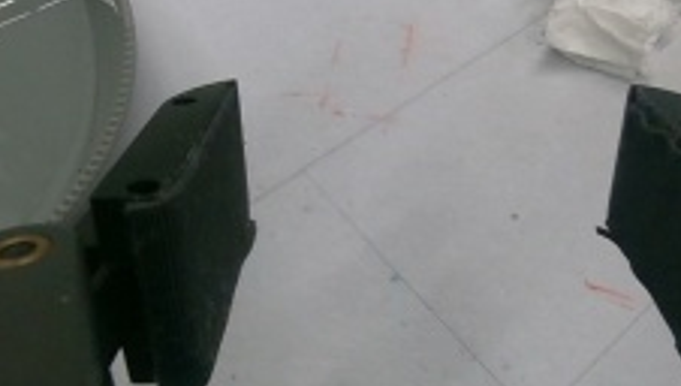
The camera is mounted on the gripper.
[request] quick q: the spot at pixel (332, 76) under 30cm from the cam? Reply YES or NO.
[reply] YES
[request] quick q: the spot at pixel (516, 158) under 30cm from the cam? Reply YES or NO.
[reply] YES
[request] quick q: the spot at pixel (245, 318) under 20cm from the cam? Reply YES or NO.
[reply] YES
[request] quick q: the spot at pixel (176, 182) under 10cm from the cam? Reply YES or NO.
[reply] YES
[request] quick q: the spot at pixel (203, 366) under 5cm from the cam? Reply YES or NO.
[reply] NO
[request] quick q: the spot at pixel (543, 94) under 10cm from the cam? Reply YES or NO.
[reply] NO
